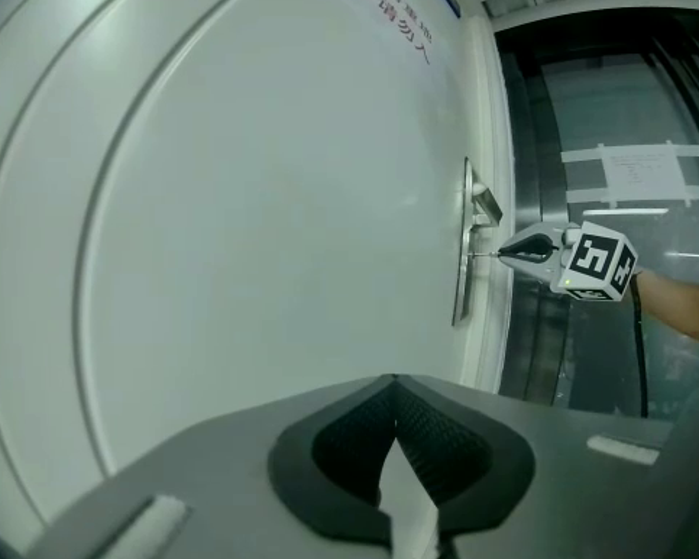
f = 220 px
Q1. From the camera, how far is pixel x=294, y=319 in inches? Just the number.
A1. 6.9

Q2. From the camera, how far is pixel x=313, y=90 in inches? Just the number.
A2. 6.3

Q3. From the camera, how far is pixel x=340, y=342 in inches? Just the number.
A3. 8.0

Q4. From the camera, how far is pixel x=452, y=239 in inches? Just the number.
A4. 13.2

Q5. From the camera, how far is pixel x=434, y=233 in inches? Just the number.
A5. 11.8

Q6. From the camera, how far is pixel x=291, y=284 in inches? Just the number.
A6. 6.8

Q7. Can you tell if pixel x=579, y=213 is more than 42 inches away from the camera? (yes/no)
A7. No.

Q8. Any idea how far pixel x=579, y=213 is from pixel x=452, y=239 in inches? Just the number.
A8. 26.8

